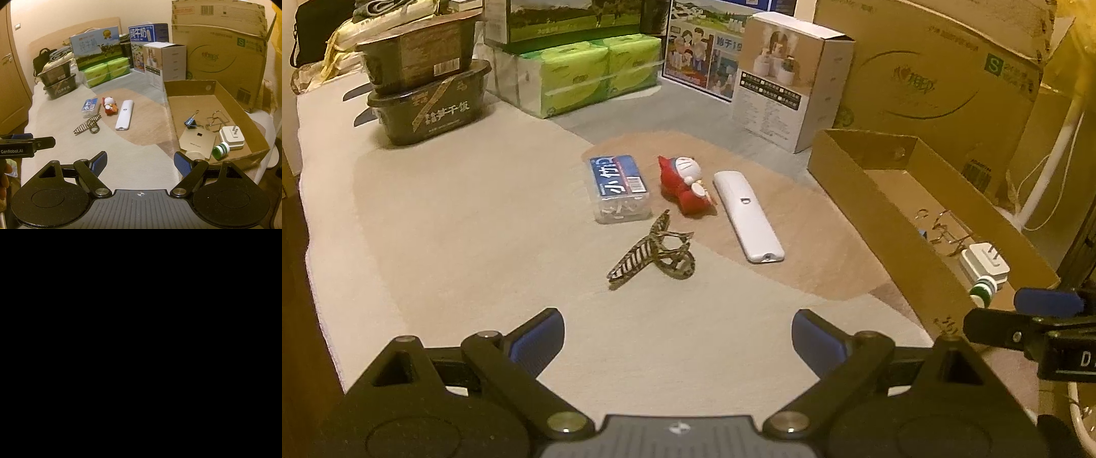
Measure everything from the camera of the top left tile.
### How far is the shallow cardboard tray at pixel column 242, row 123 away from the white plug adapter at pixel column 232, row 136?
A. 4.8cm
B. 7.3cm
B

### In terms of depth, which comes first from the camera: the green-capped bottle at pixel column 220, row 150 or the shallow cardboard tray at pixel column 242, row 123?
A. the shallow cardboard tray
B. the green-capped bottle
B

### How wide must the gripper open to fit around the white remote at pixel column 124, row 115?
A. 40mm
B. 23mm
A

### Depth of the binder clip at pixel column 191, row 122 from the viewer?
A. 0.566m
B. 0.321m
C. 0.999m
B

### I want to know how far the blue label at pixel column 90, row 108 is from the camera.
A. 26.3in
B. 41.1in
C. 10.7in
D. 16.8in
D

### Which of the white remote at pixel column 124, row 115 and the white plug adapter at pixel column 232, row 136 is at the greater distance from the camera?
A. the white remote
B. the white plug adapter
A

